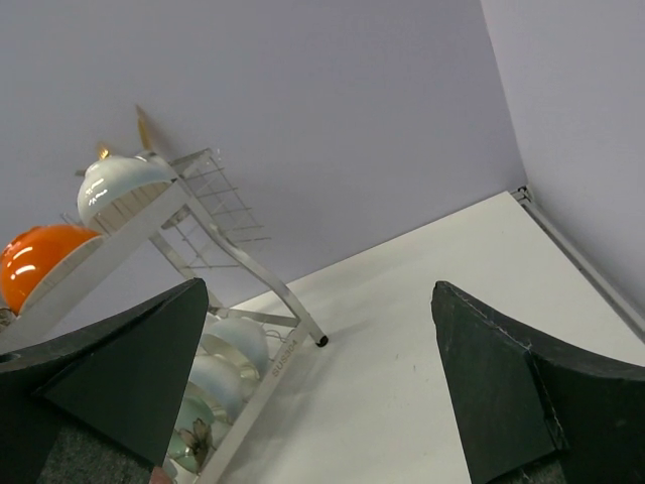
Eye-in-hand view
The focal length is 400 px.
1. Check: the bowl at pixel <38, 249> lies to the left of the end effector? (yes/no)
Yes.
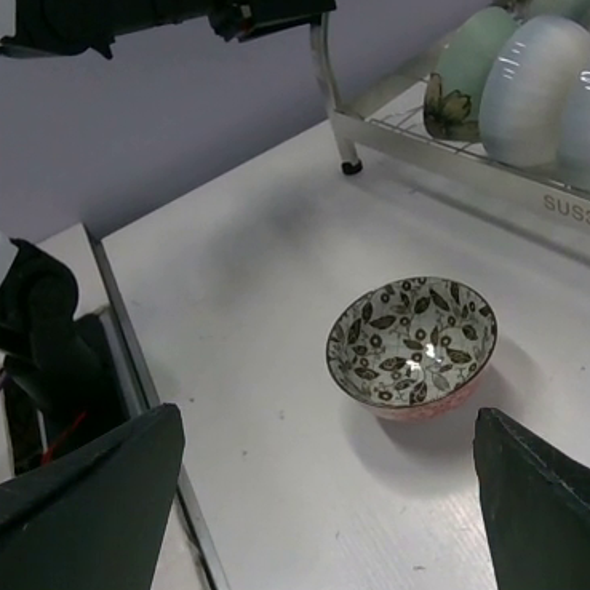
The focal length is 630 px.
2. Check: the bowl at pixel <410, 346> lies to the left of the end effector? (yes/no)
No.
